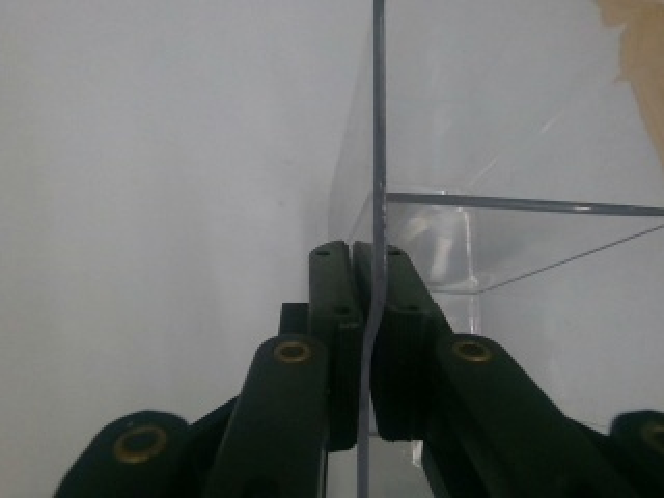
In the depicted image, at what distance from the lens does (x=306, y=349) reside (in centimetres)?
7.1

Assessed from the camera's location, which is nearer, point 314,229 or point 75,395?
point 75,395

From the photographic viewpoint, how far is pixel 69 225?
16.7 cm

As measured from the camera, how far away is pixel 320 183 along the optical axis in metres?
0.20

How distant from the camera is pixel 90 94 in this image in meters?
0.18

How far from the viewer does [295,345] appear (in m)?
0.07

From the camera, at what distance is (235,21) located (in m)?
0.21

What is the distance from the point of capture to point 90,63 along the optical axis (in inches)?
7.35

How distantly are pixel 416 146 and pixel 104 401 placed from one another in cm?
17.5

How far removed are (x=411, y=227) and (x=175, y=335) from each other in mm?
109

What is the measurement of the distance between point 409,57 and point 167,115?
0.12 meters

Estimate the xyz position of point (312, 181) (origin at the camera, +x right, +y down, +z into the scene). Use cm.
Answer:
(-0.9, -3.0, 20.0)

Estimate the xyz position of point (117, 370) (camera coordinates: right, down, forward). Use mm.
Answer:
(-78, 44, 158)

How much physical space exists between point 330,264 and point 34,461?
130 mm

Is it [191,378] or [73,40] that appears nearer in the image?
[191,378]

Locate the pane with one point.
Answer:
(376, 156)

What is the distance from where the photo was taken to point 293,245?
18.9cm

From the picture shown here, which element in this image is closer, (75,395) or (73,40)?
(75,395)
